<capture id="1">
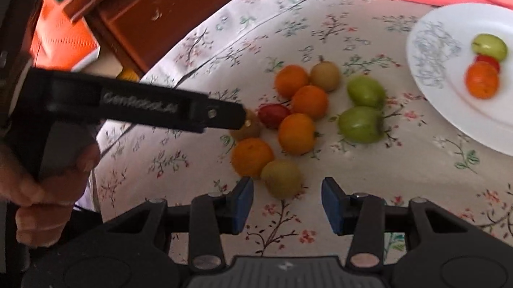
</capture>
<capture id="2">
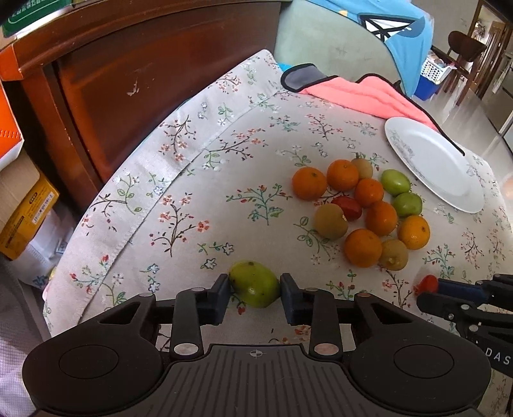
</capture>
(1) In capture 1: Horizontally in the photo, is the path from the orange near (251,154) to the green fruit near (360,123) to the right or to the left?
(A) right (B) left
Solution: (A)
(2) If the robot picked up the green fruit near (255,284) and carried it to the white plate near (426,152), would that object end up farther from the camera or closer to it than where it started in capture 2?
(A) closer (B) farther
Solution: (B)
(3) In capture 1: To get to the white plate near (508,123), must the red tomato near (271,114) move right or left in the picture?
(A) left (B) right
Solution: (B)
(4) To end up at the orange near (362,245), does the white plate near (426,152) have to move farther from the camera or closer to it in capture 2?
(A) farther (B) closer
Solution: (B)
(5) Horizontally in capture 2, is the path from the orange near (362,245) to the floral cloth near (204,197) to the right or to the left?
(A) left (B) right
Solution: (A)
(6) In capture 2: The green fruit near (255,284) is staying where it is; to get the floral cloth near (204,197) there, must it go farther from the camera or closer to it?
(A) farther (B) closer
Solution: (B)
